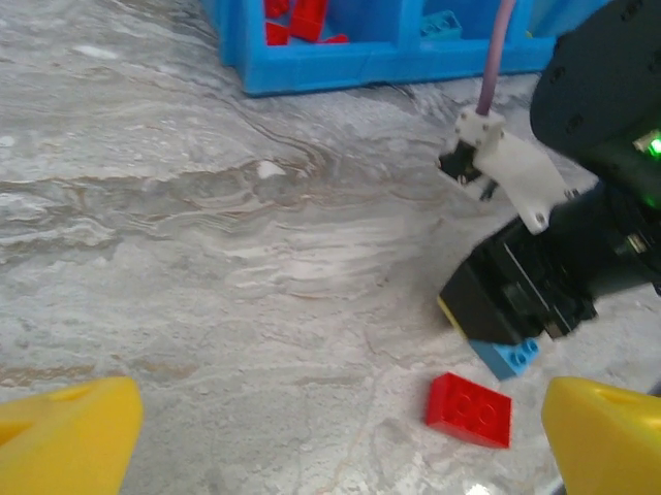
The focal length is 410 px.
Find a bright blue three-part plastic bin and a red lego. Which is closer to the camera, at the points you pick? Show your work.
Bright blue three-part plastic bin: pixel (394, 48), depth ≈ 36.5 cm
Red lego: pixel (471, 413), depth ≈ 24.7 cm
Comparison: 24.7 < 36.5
Answer: red lego
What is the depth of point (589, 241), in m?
0.199
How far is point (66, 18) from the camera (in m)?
0.346
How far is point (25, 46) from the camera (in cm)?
31.8
